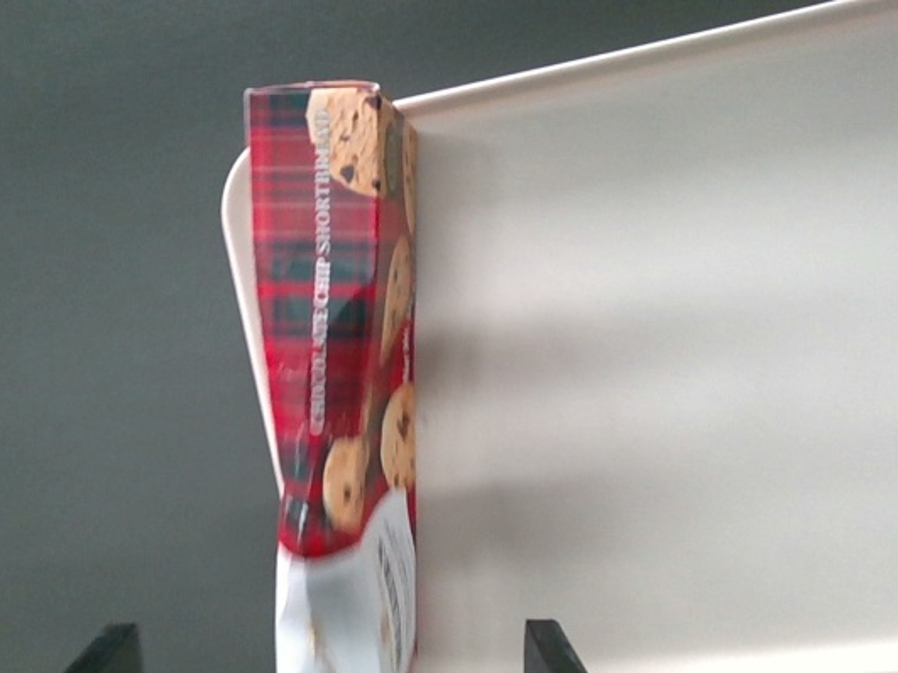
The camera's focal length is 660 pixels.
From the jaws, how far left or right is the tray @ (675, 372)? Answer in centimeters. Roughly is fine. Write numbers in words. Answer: Twelve centimetres to the right.
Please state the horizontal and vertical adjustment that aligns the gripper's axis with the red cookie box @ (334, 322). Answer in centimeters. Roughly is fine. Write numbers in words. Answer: Zero centimetres to the right, then seven centimetres up.
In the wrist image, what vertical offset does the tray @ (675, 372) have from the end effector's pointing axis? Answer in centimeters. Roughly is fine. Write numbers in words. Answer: Six centimetres up.
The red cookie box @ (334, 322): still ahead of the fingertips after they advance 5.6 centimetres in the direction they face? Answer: Nope.
